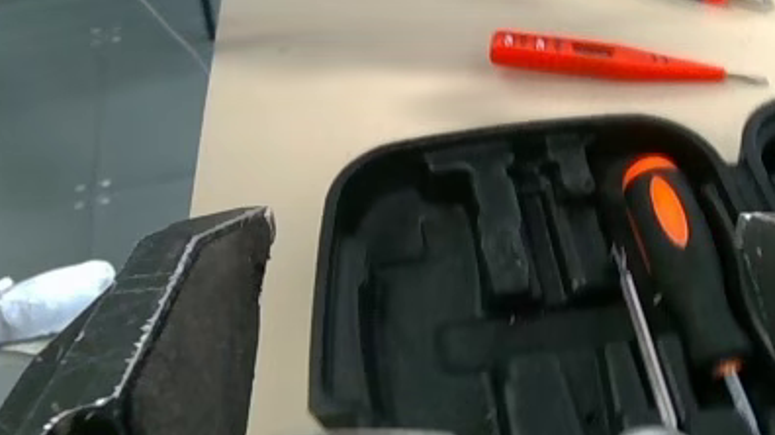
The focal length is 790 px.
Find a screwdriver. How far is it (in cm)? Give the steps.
Location: (668, 220)
Edge pixels: (671, 319), (726, 298)
Span in the image = sqrt((726 - 671)^2 + (319 - 298)^2) = 59 px
True span ≈ 1.8 cm
Depth = focal length * true span / span in the image = 790 * 1.8 / 59 = 24.1 cm
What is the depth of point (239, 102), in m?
0.34
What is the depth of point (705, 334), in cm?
23.7
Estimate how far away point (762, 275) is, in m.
0.10
